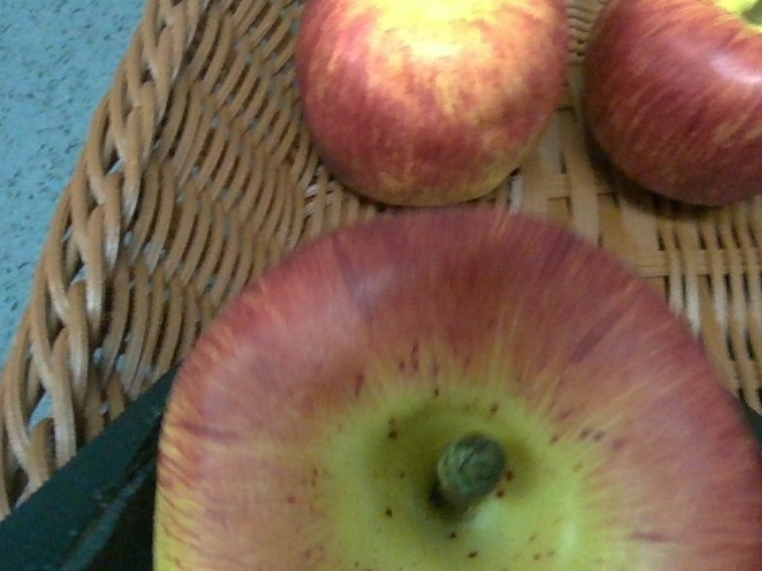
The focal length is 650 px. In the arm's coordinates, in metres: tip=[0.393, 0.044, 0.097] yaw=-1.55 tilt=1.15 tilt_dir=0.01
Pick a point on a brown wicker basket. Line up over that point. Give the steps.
Brown wicker basket: pixel (199, 181)
Where the gripper would land: (414, 367)
Error right in the image ≈ -0.046 m
Error up in the image ≈ 0.057 m
Image right, in the arm's axes = (cos(yaw), sin(yaw)) = (cos(-1.55), sin(-1.55)) = (0.021, -1.000)
Image up, in the arm's axes = (-sin(yaw), cos(yaw)) = (1.000, 0.021)
Move = error right × image right + error up × image up = -0.046 × (0.021, -1.000) + 0.057 × (1.000, 0.021) = (0.056, 0.047) m
Target = tip + move = (0.393, 0.044) + (0.056, 0.047) = (0.449, 0.091) m
Distance to move = √(0.056² + 0.047²) = 0.073 m
Lined up before moving (within 0.02 m)? 0.073 ≥ 0.02, so no
